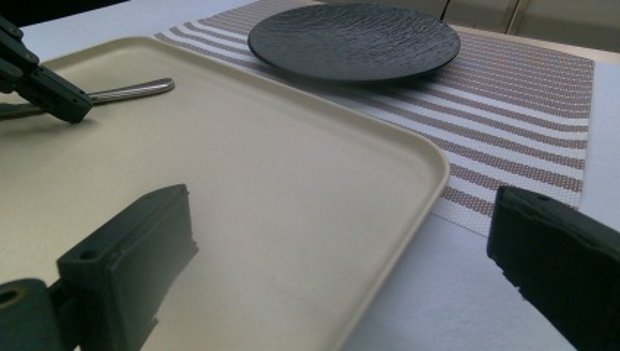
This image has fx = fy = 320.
Question: the camera and the spot at pixel [525, 92] more than 13 centimetres apart?
Answer: Yes.

Question: does the camera sit more than 10 centimetres from the spot at pixel [130, 145]
Answer: Yes.

Question: Distance of the spot at pixel [249, 227] from the lens? Roughly is fine.
Answer: Approximately 18 centimetres.

